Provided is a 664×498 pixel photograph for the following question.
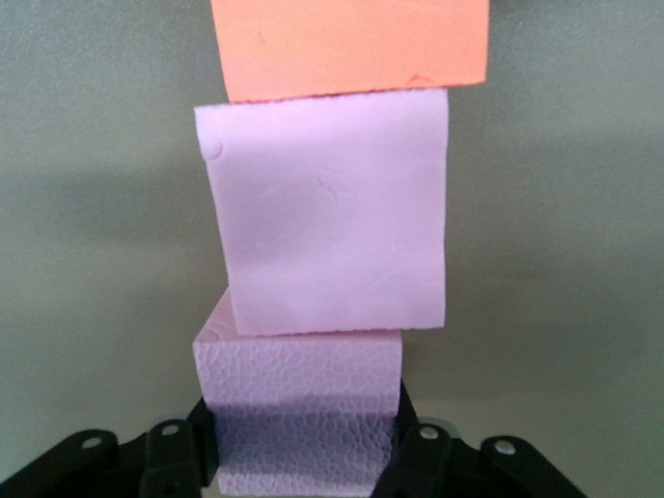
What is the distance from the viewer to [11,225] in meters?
0.169

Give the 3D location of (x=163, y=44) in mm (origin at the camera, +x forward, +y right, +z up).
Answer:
(140, -60, 74)

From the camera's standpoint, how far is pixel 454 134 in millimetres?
147

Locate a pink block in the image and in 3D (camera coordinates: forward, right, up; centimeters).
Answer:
(327, 212), at (9.1, -0.2, 0.9)

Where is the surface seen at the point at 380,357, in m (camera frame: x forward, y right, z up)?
(0.108, 0.012, -0.028)

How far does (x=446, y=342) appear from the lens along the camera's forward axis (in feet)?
0.593

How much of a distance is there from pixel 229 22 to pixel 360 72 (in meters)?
0.028

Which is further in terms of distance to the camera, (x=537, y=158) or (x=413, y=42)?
(x=537, y=158)

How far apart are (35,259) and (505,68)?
205 millimetres

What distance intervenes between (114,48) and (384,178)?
0.118 meters

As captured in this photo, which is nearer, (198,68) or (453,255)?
(198,68)

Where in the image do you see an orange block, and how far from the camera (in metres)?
[348,47], 0.080 metres

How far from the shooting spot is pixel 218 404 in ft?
0.378

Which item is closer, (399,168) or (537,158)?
(399,168)

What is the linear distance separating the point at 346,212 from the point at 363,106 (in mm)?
23

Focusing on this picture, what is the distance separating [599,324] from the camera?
174mm

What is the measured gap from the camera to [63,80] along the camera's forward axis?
0.146m

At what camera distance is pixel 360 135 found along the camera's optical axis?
0.273ft

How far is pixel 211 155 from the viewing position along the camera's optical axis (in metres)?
0.087
